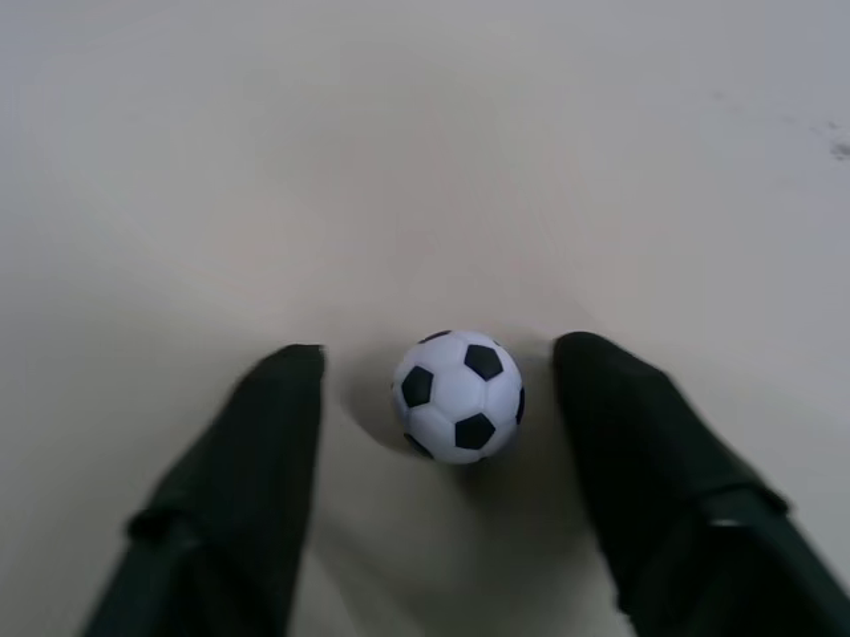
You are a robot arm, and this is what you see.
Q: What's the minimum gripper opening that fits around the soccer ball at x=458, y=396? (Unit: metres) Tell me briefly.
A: The soccer ball at x=458, y=396 is roughly 0.021 metres across.
